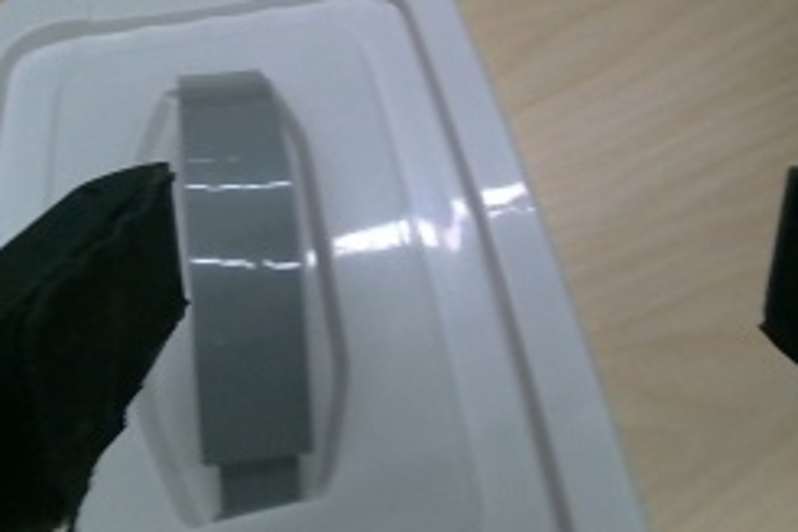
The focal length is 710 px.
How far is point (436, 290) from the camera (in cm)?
19.6
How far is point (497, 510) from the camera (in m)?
0.166
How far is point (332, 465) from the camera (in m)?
0.171
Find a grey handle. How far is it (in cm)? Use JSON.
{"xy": [241, 264], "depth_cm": 15.0}
